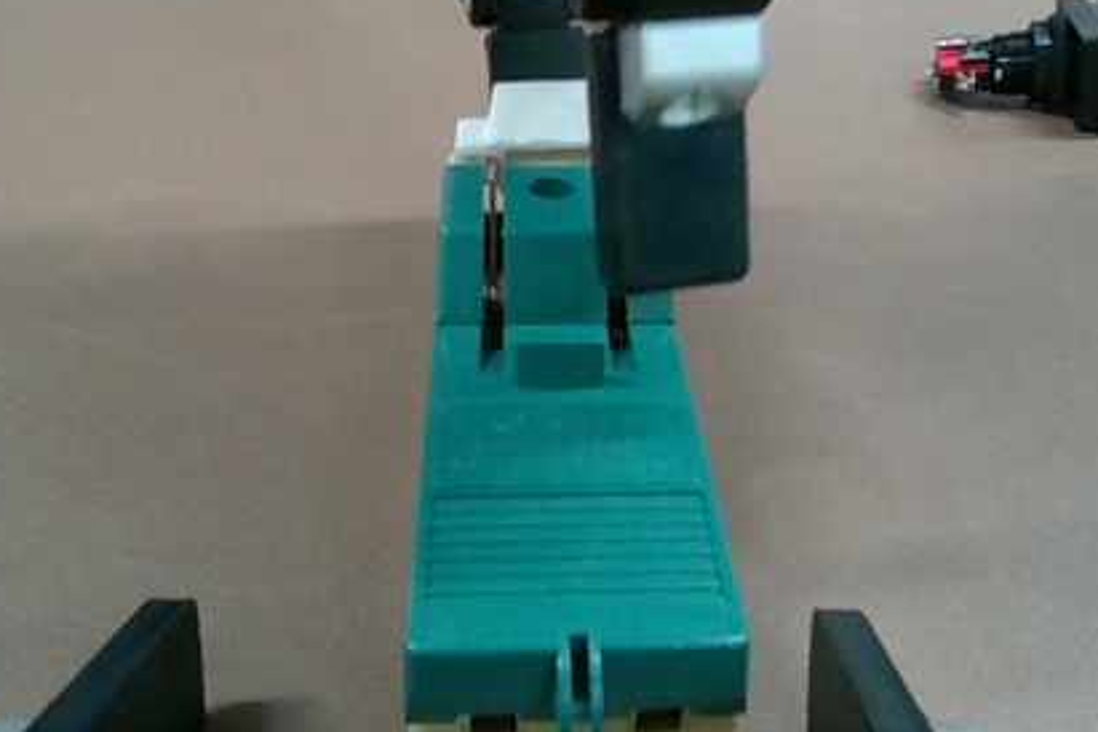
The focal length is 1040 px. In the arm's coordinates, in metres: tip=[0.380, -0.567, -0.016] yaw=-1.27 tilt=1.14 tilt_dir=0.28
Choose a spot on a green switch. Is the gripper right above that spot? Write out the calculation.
Green switch: pixel (567, 530)
Going straight down, the gripper lands at: (504, 667)
Offset right in the image ~ 0.010 m
Offset up in the image ~ -0.005 m (measured parallel to the ground, though from here the point appears above the landing spot)
Image right, in the arm's axes = (cos(yaw), sin(yaw)) = (cos(-1.27), sin(-1.27)) = (0.296, -0.955)
Image up, in the arm's axes = (-sin(yaw), cos(yaw)) = (0.955, 0.296)
Move = offset right * image right + offset up * image up = 0.010 * (0.296, -0.955) + (-0.005) * (0.955, 0.296) = (-0.002, -0.011) m
Goal = tip + move = (0.380, -0.567) + (-0.002, -0.011) = (0.378, -0.578) m
Length of the move = sqrt((-0.002)**2 + (-0.011)**2) = 0.011 m
Lined up (within 0.02 m)? 0.011 < 0.02, so yes
